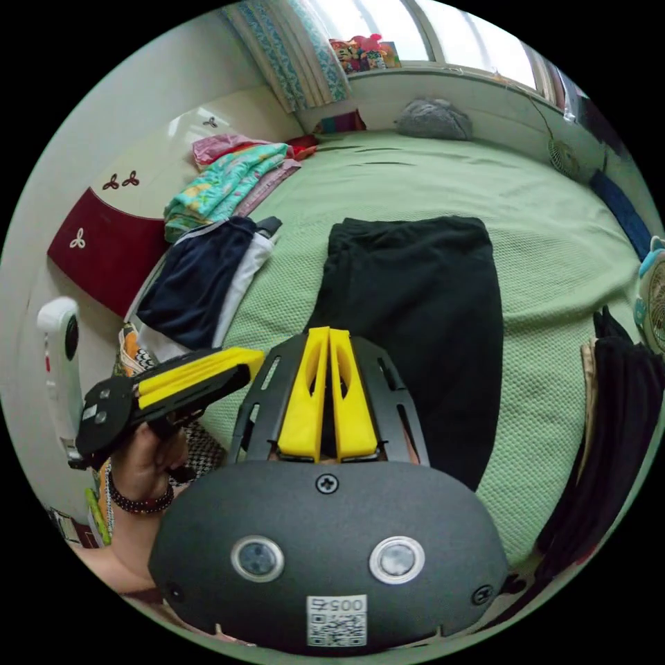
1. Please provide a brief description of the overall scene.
The photo shows a bedroom in which a black garment lies on a bed with a light green cover, with other clothes and fabrics placed around the edges. A black gripper with yellow jaws is in the foreground, and a person's hand holds a similar device on the left. Windows with a patterned curtain beside them are visible at the back.
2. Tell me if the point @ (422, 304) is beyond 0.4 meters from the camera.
nope
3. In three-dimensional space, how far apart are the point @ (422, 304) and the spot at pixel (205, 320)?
About 0.370 meters.
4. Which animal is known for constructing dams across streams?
The beaver is known for constructing dams across streams.
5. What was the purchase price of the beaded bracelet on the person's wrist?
The photo does not show its price.
